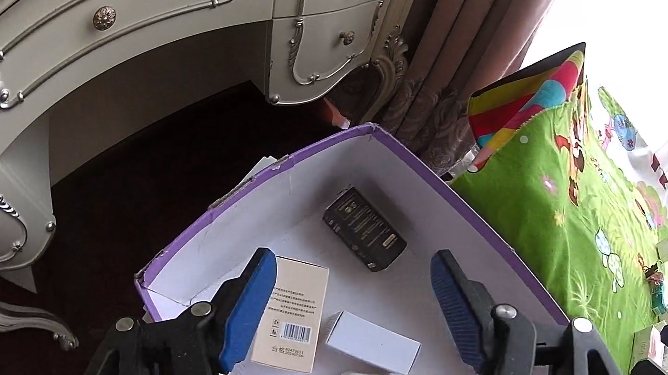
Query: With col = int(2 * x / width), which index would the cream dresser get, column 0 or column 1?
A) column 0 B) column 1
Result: A
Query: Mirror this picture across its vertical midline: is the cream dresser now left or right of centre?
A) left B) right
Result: B
